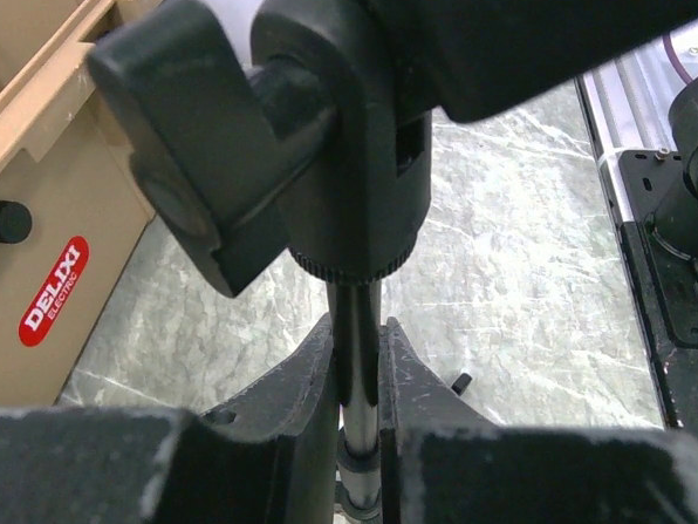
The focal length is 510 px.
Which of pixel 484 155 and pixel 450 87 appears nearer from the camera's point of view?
pixel 450 87

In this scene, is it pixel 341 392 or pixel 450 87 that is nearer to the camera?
pixel 450 87

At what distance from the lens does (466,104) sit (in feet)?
0.214

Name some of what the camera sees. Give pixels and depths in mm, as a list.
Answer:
- clip (342, 160): 74 mm

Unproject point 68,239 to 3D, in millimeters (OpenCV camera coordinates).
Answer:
(-182, -14, 343)

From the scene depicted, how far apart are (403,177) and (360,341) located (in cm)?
4.4

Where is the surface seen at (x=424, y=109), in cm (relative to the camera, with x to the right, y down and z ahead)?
(1.1, -2.1, 7.1)

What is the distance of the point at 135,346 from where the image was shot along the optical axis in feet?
1.260

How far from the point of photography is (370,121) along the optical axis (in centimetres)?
6.9

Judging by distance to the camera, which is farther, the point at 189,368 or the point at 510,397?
the point at 189,368

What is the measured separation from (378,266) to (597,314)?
0.338 meters

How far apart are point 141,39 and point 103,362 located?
373mm

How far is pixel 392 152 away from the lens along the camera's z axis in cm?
7.5

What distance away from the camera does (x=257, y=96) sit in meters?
0.062

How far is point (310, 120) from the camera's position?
6.7 centimetres

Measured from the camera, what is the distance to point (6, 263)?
11.50 inches

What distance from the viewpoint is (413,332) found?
37.3 centimetres

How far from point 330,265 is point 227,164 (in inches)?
1.32
